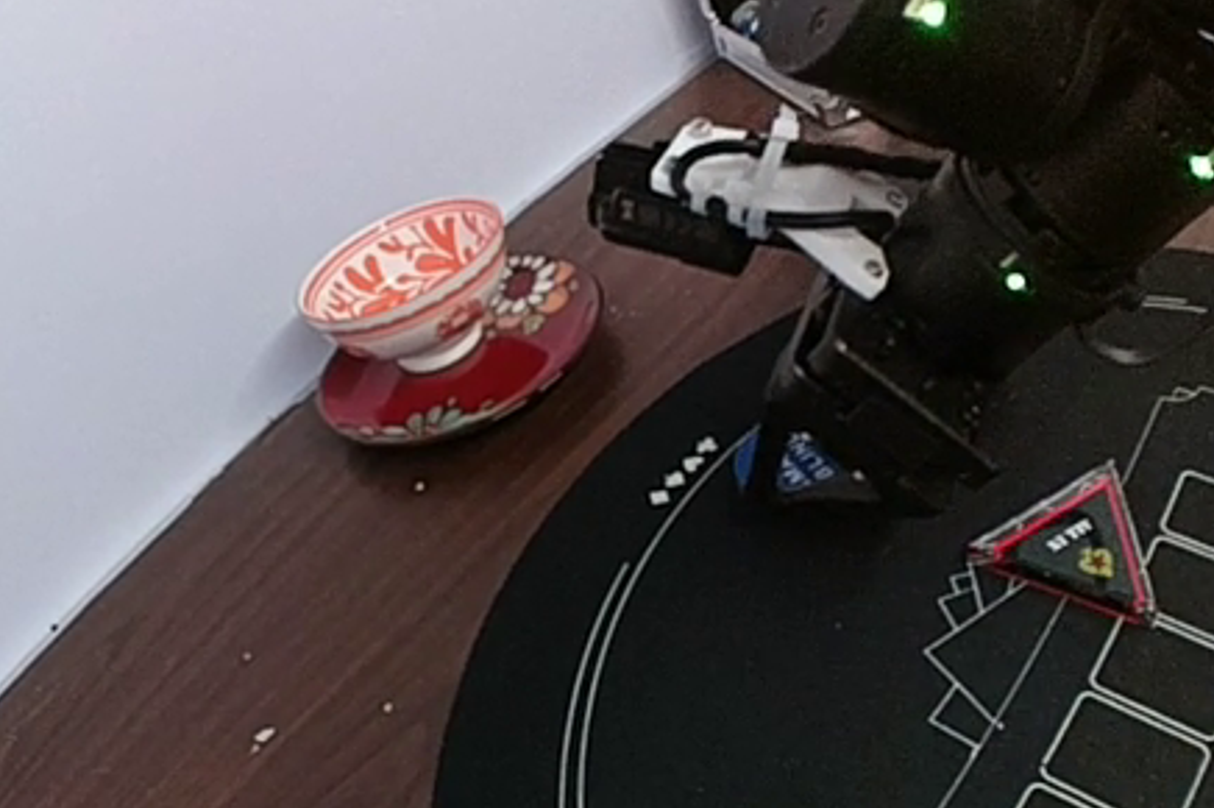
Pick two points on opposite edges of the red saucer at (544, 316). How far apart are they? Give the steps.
Physical size ≈ 15.0 cm
Opposite edges: (337, 430), (598, 287)
Size in pixels = √((598 - 337)² + (430 - 287)²) = 298 px
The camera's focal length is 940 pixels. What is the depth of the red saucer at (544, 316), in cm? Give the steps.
Depth = focal length · physical size / size in pixels = 940 · 15.0 / 298 = 47.3 cm
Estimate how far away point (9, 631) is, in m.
0.481
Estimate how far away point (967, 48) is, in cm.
15.1
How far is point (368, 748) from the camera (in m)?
0.339
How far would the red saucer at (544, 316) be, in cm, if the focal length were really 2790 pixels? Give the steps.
Depth = focal length · physical size / size in pixels = 2790 · 15.0 / 298 = 140.4 cm
